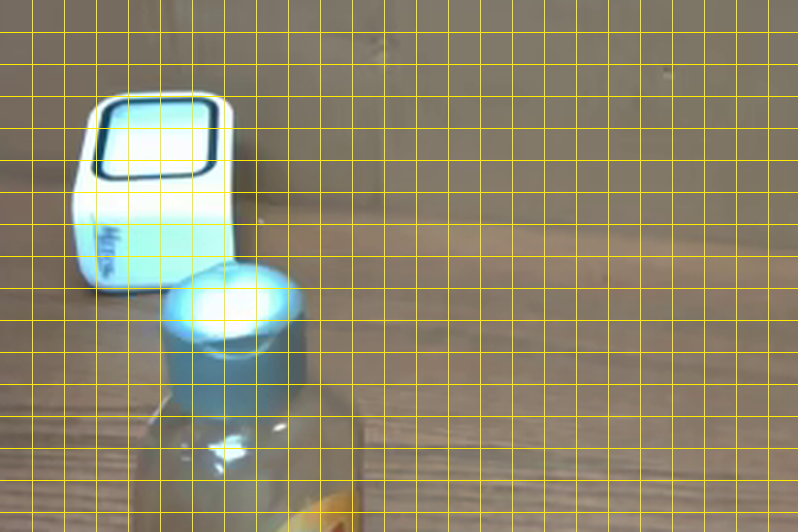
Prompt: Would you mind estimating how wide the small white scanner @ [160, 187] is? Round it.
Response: 9 cm

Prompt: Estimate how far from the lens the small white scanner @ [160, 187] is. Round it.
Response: That's 52 cm.

